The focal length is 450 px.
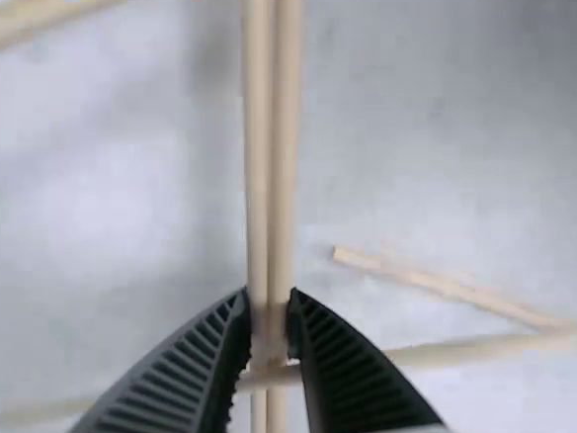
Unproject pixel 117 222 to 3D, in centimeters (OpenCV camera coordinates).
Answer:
(-4.7, 0.2, 12.1)

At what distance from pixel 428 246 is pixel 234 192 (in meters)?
0.069

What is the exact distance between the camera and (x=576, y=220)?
155 millimetres

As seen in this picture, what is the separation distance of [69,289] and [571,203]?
0.160 m

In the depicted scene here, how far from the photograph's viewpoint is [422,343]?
0.178 m

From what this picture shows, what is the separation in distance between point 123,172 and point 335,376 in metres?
0.071

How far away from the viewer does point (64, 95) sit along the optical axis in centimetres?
10.1

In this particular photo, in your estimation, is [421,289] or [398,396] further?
[421,289]

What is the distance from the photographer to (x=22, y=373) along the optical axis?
14.7cm

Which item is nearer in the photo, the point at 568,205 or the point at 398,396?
the point at 398,396

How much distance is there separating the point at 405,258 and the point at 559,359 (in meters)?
0.102

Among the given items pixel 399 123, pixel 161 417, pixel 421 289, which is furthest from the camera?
pixel 421 289

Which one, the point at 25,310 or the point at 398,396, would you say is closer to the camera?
the point at 398,396

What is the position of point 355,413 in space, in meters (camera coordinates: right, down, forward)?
(0.013, 0.038, 0.088)

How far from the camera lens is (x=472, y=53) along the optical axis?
0.117 metres

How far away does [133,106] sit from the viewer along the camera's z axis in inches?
4.15

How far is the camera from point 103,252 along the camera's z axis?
0.413ft

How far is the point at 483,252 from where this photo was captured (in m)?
0.156

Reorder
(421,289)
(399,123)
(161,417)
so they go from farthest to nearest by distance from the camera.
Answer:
(421,289) > (399,123) > (161,417)

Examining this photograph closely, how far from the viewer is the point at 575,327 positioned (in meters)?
0.188

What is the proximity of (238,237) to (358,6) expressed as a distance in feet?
0.225

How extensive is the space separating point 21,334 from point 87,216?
5.0 centimetres

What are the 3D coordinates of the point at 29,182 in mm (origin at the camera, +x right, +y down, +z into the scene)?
(-66, -9, 112)
